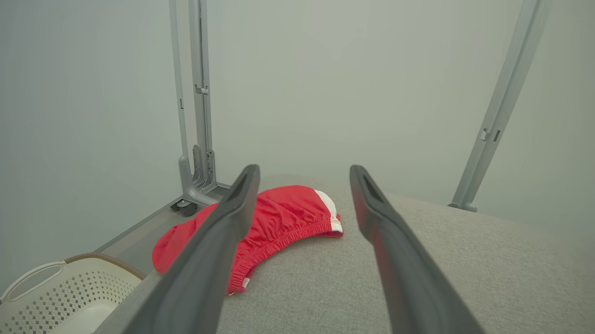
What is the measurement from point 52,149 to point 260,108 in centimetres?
59.2

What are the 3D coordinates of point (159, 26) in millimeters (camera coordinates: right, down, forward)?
(-418, -410, 678)

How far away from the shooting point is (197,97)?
93.1cm

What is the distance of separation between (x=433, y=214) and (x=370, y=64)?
48.3cm

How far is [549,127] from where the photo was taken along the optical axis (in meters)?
0.62

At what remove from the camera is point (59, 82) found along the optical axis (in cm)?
48.0

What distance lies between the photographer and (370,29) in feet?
2.21

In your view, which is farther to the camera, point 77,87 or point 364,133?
point 364,133

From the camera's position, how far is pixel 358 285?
290 millimetres

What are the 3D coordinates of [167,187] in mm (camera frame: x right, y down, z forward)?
(-495, 104, 864)

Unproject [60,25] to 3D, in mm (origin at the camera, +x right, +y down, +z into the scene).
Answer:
(-506, -290, 456)

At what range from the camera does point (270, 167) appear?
947 millimetres

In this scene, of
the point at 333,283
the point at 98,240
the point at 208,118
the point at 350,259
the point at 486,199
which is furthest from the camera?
the point at 208,118

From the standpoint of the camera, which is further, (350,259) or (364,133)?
(364,133)

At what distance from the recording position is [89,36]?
51.5 centimetres

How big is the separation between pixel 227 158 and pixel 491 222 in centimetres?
90.8

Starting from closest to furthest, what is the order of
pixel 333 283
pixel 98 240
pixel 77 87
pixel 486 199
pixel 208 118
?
pixel 333 283, pixel 77 87, pixel 98 240, pixel 486 199, pixel 208 118

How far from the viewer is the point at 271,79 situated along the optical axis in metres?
0.82

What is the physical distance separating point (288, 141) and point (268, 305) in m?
0.66

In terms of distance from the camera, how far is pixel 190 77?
863 millimetres

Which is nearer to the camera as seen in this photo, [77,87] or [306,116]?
[77,87]

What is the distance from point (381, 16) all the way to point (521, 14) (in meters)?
0.35

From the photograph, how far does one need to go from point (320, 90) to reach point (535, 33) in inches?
23.67
